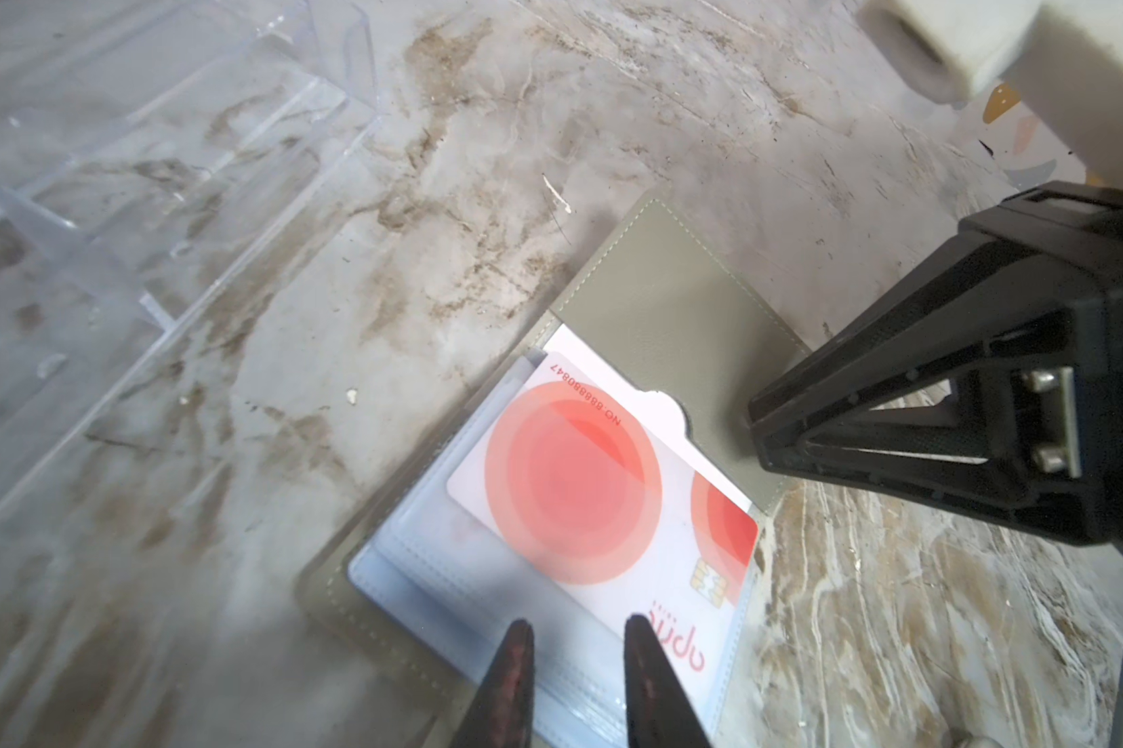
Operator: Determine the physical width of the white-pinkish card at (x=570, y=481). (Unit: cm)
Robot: 5.2
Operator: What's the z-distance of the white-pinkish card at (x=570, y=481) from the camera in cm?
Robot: 12.9
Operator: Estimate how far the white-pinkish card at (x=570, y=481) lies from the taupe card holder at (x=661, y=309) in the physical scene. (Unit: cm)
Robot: 6.9
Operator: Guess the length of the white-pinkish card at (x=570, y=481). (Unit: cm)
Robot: 8.8
